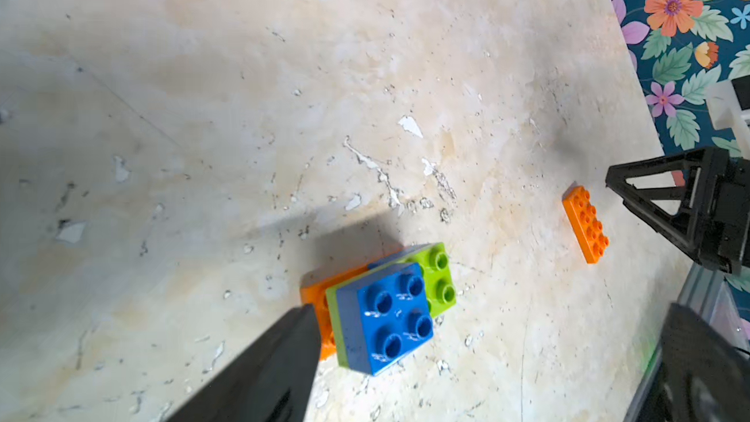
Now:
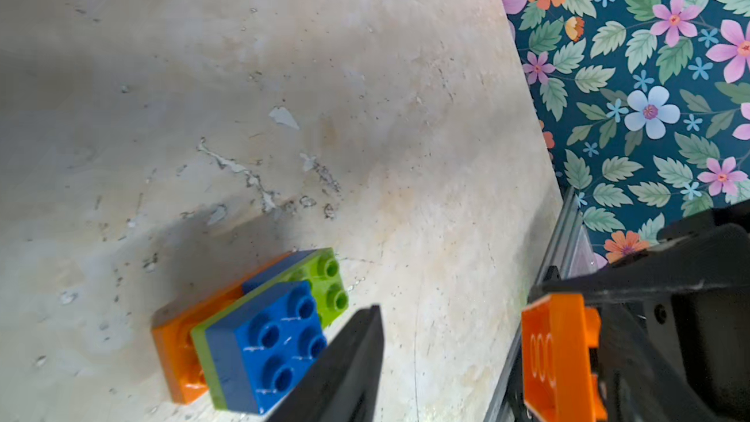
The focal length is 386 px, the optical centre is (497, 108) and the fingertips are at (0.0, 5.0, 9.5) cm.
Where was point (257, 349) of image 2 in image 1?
[373, 314]
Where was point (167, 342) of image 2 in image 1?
[310, 301]
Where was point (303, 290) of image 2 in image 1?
[413, 271]
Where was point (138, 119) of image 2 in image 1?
[304, 117]
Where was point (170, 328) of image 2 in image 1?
[313, 290]
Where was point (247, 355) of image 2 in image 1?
[365, 319]
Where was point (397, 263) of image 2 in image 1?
[506, 279]
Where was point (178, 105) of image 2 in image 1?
[332, 108]
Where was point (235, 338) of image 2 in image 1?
[357, 300]
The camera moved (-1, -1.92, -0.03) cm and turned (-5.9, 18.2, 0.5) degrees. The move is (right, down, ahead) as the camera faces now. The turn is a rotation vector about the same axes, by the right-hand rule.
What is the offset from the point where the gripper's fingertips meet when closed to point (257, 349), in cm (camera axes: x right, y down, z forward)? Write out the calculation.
Match in image 1: (373, 314)
Lens distortion: small
Corrected for the turn = (373, 314) rotated by (5.9, -18.2, -0.5) degrees = (230, 296)
Parallax in y = 296 − 349 = -53 px
Pixels from centre = 296 − 108 = 188 px
Depth = (focal length × move down − pixels from centre × move ahead) / parallax = (386 × (-1.92) − 188 × (-0.03)) / (-53) = (-741.12 − (-5.64)) / (-53) = -735.48 / (-53) = 13.9 cm
Right of the camera ≈ -8.6 cm
Down from the camera ≈ 8.2 cm
From the fingertips = (right, down, depth) − fingertips = (-8.6, 8.2, 13.9) − (0.0, 5.0, 9.5) = (-8.6, 3.2, 4.4) cm
Between the fingers? no
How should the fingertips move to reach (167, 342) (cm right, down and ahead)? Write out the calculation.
Match in image 1: (310, 301)
Lens distortion: small
Corrected for the turn = (310, 301) rotated by (5.9, -18.2, -0.5) degrees = (142, 295)
Parallax in y = 295 − 342 = -47 px
Pixels from centre = 295 − 108 = 187 px
Depth = (focal length × move down − pixels from centre × move ahead) / parallax = (386 × (-1.92) − 187 × (-0.03)) / (-47) = (-741.12 − (-5.61)) / (-47) = -735.51 / (-47) = 15.6 cm
Right of the camera ≈ -13.4 cm
Down from the camera ≈ 8.9 cm
From the fingertips = (right, down, depth) − fingertips = (-13.4, 8.9, 15.6) − (0.0, 5.0, 9.5) = (-13.4, 3.9, 6.1) cm
Between the fingers? no
